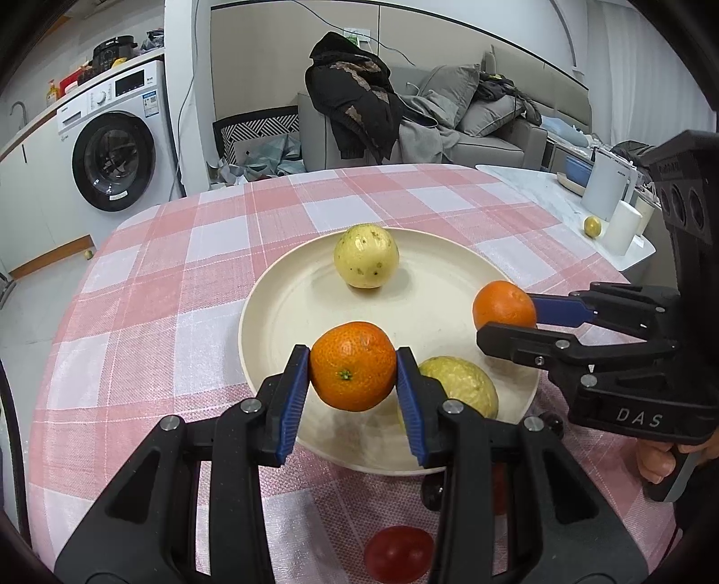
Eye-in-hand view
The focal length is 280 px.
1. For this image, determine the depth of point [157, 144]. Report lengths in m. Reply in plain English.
From the lens, point [157, 144] is about 0.861 m away.
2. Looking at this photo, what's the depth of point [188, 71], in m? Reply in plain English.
The distance from the camera to point [188, 71] is 0.736 m.
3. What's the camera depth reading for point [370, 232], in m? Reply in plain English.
Along the camera's viewing axis, point [370, 232] is 0.191 m out.
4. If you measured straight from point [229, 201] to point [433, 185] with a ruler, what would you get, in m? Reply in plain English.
Measured in 3D, the distance from point [229, 201] to point [433, 185] is 0.304 m.
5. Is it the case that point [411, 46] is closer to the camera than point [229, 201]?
Nope
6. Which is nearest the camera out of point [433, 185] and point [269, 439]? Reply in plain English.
Between point [433, 185] and point [269, 439], the lens is nearest to point [269, 439].
